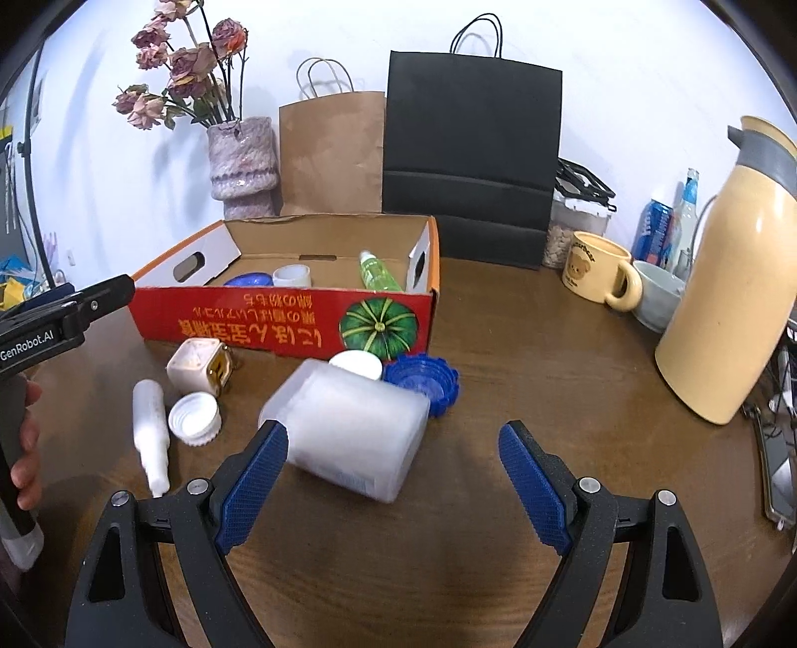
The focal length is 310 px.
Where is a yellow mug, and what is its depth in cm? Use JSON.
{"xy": [598, 266], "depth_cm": 33.0}
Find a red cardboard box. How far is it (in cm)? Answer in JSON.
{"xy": [181, 300], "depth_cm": 22.2}
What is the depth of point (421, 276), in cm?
27.7
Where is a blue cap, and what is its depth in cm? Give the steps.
Location: (430, 377)
Edge pixels: (398, 358), (455, 401)
Size in pixels = √((455 - 398)² + (401 - 358)²) = 71 px
True size ≈ 5.2 cm
Depth = focal length · true size / size in pixels = 310 · 5.2 / 71 = 22.7 cm
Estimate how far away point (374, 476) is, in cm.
13.2
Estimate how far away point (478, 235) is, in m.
0.420
